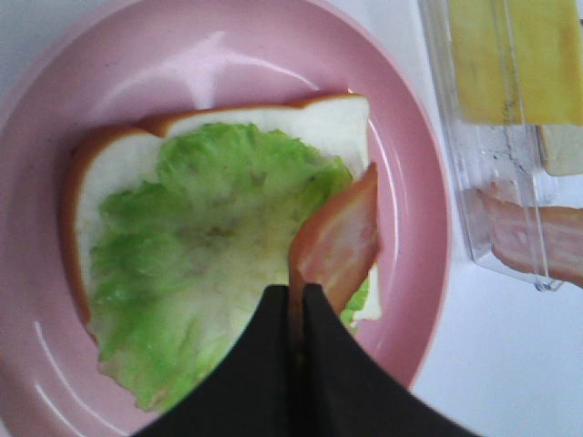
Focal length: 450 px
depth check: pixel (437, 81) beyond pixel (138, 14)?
Yes

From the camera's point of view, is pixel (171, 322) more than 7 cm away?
Yes

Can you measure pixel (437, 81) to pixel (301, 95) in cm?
About 10.9 cm

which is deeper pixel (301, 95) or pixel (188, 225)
Pixel (301, 95)

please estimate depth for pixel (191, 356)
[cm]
About 16.3 cm

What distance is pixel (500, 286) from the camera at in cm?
About 32.9 cm

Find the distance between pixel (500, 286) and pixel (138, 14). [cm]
About 29.9 cm

